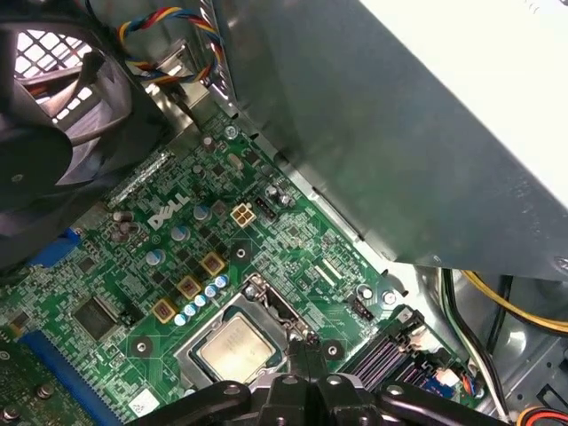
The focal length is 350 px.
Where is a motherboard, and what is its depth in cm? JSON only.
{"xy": [204, 265], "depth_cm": 19.3}
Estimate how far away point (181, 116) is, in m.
0.176
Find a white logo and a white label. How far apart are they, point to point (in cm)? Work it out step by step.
White logo: pixel (156, 221), depth ~ 20.2 cm
White label: pixel (145, 403), depth ~ 19.2 cm
Offset in the image plane ~ 10.1 cm
Depth offset = 20.2 - 19.2 = 1.0 cm
Distance = sqrt(offset in the image plane**2 + depth offset**2) = sqrt(10.1**2 + 1.0**2) = 10.1 cm
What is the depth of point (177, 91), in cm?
17.5
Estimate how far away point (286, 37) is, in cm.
10.1
